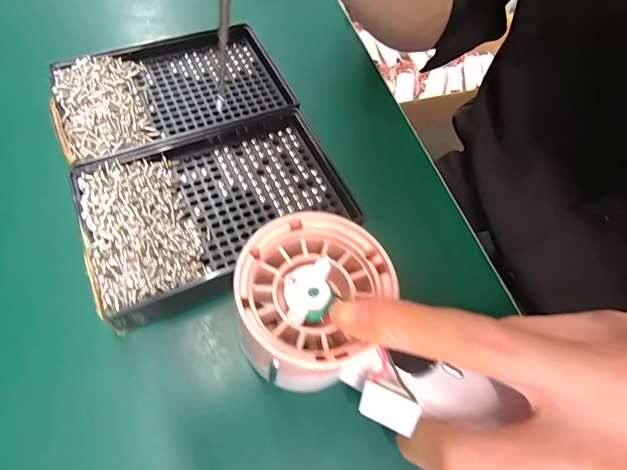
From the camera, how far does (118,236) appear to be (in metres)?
0.18

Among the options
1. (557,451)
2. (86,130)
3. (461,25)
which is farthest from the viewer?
(461,25)

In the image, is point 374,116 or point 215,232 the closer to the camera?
point 215,232

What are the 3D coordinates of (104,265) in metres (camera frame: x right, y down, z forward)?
(-0.098, 0.014, 0.178)

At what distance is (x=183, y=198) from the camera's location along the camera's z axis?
8.25 inches

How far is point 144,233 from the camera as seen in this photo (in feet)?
0.61

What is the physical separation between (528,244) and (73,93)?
1.020 feet

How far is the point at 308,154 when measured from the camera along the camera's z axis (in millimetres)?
237

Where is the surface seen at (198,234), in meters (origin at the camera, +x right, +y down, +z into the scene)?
(-0.060, 0.000, 0.200)

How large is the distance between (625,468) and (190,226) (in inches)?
7.38

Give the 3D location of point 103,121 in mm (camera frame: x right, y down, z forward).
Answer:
(-120, -65, 217)

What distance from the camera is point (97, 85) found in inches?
9.05

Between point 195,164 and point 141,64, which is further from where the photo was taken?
point 141,64

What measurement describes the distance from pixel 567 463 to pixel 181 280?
0.518 feet

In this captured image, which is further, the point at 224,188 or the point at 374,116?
the point at 374,116

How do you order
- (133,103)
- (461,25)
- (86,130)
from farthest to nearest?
(461,25) → (133,103) → (86,130)

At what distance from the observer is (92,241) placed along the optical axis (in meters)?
0.18

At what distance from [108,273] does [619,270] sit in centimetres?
28.9

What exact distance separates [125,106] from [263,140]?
0.09 metres

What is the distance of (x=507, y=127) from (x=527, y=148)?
0.078ft

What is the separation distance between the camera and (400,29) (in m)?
0.28

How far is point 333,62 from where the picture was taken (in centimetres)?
29.6

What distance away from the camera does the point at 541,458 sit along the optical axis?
11.8cm
